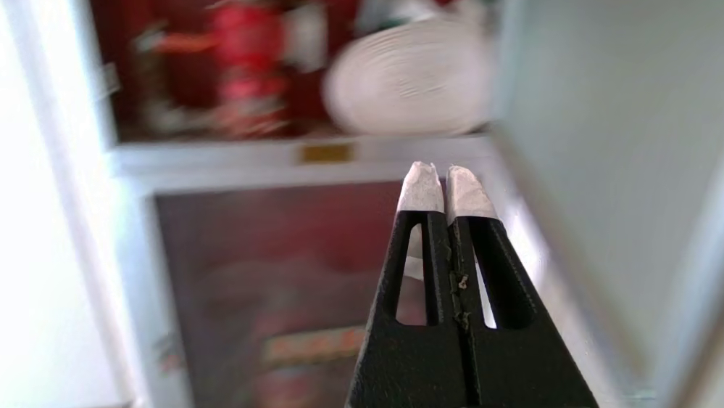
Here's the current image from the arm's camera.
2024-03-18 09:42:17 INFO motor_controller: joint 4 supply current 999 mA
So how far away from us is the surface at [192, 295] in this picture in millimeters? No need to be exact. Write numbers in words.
eight hundred seventy-two millimetres
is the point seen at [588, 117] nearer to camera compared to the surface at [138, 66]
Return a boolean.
true
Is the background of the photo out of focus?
Yes, the background is blurred.
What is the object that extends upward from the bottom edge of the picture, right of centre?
A two-fingered gripper
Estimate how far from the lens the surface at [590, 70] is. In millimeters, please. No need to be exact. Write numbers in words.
five hundred millimetres
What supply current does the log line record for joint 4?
The log line records a supply current of 999 mA for joint 4.
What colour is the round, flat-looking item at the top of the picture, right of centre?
Off-white
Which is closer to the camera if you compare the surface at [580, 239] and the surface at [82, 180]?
the surface at [580, 239]
